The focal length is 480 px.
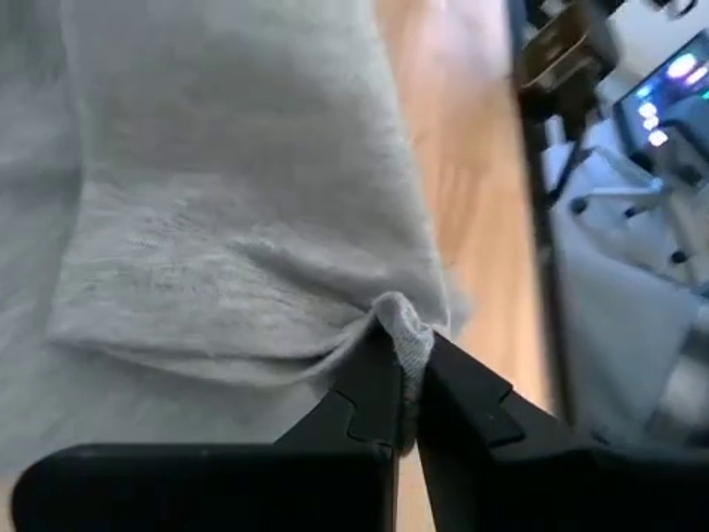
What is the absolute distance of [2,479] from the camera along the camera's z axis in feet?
0.305

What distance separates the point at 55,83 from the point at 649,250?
8.375 feet

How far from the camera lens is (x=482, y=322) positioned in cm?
18.1

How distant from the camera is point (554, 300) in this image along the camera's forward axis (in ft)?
0.688

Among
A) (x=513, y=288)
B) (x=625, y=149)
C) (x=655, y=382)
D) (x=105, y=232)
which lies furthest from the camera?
(x=625, y=149)

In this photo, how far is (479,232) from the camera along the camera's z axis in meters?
0.207

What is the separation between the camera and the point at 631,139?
259.5 cm

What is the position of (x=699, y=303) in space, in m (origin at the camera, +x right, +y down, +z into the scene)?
(0.484, 0.053, 0.670)

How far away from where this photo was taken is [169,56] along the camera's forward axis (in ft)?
0.428

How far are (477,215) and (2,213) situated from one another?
0.172 metres

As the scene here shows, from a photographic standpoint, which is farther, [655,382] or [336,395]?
[655,382]

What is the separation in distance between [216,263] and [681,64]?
347.8 centimetres

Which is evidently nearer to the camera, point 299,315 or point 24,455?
point 24,455

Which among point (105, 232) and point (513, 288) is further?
point (513, 288)

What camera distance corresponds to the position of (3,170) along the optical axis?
12.0cm

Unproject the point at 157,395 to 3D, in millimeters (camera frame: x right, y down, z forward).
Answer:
(-48, 31, 114)

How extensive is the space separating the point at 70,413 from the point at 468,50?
27.9cm

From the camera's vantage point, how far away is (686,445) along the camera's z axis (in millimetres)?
565

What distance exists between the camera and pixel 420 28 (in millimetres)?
272

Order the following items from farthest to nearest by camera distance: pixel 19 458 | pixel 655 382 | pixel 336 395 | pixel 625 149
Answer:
pixel 625 149
pixel 655 382
pixel 19 458
pixel 336 395

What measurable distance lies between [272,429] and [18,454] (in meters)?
0.055

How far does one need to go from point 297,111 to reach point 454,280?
8.8 cm

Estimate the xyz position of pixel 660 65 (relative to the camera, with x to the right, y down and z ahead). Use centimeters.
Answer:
(186.5, -121.8, 291.7)
